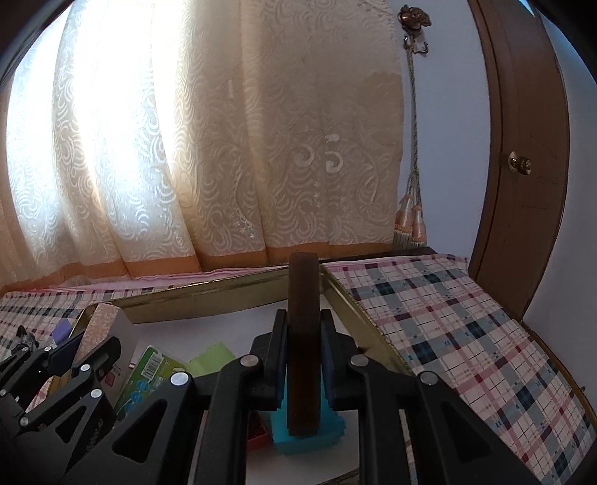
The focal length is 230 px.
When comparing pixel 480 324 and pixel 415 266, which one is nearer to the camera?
pixel 480 324

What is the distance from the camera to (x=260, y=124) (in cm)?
23.7

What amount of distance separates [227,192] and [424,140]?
350 millimetres

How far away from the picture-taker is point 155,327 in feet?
0.696

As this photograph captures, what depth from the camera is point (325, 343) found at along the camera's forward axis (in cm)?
8.9

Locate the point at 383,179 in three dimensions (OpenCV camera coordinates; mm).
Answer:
(119, -112, 303)

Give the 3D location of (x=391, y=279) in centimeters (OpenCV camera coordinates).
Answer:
(12.7, 3.2, 30.1)

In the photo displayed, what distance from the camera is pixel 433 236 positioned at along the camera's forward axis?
1.444 ft

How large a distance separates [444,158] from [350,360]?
1.496 ft

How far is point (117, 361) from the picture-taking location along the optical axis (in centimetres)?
11.5

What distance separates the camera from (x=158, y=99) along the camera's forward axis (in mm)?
201

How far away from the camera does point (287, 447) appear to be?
10.1 cm

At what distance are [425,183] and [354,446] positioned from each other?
1.408 ft

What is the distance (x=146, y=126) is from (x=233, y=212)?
0.171m

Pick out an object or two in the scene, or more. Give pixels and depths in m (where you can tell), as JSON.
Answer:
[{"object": "brown door", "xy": [522, 149]}, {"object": "dark brown comb", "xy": [303, 336], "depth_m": 0.104}]

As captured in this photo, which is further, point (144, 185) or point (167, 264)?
point (167, 264)

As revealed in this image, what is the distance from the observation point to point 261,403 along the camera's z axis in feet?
0.209

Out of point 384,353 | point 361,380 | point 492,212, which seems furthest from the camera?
point 492,212
